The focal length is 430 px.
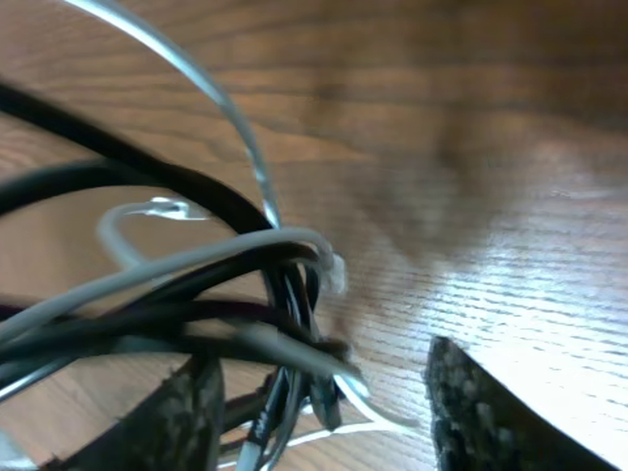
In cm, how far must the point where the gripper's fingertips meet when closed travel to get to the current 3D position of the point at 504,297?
9.4

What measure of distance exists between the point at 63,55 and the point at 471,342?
0.343 meters

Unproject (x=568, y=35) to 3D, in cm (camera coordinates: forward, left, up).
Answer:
(12.7, -7.7, 6.0)

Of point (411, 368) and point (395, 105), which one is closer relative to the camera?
point (395, 105)

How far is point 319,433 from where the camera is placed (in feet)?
0.766

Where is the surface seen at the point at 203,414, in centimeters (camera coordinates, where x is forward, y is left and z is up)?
(8.6, 2.2, -3.6)

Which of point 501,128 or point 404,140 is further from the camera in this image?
point 404,140

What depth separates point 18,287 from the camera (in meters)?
0.503

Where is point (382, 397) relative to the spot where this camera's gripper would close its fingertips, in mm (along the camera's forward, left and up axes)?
(106, -32, -42)

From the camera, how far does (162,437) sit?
0.216 feet

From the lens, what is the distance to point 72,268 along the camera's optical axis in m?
0.393

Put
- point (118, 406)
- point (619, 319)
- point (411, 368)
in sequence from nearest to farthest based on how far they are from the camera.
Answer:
point (619, 319)
point (411, 368)
point (118, 406)

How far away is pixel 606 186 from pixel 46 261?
0.473 m

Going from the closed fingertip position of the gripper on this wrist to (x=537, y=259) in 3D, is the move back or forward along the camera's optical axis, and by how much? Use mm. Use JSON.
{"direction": "forward", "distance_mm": 51}

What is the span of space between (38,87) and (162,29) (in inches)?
7.35

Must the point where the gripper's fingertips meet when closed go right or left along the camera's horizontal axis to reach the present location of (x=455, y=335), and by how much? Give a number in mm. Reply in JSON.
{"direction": "right", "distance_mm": 57}

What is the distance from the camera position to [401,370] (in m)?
0.191

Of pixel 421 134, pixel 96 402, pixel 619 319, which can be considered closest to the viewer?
pixel 619 319

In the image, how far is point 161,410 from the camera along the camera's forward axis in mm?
68

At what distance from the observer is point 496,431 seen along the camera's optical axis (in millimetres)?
63

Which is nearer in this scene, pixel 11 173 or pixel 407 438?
pixel 407 438

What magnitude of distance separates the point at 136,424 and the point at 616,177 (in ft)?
0.466

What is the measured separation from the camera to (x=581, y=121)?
130 millimetres

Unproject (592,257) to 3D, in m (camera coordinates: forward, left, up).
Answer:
(0.136, -0.090, -0.007)

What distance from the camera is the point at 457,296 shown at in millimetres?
167

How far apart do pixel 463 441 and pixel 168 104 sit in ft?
0.784

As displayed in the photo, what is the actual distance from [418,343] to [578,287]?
0.068 m
